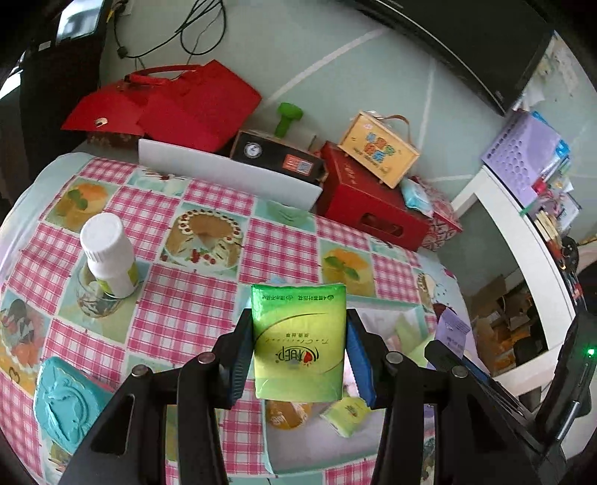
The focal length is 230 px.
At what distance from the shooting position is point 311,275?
36.5 cm

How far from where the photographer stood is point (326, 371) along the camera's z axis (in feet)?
0.336

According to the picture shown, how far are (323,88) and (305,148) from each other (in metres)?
0.214

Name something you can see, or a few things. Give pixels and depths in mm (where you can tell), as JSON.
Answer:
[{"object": "green tissue pack", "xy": [299, 343], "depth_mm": 103}, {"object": "purple pack", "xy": [452, 330], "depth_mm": 165}, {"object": "white tray", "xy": [317, 455]}, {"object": "orange packet", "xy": [286, 414], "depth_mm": 205}, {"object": "white bottle", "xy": [108, 254], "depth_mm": 158}]

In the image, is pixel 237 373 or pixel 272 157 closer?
pixel 237 373

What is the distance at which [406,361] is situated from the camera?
70 millimetres

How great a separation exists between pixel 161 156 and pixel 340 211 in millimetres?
426

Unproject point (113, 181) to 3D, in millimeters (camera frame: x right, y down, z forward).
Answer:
(-332, -136, 298)

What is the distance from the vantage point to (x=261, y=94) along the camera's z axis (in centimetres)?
55.1

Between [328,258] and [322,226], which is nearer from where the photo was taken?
[328,258]

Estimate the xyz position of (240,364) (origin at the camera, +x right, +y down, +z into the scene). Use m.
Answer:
(-0.022, 0.042, 0.080)

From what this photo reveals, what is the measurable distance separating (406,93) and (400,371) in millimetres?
761

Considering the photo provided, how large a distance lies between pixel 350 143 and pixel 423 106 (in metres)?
0.303

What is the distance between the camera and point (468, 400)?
0.158 ft

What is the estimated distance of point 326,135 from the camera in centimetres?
65.8

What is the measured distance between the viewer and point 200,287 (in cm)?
28.1

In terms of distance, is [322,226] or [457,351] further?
[322,226]

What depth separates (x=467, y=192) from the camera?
675 millimetres
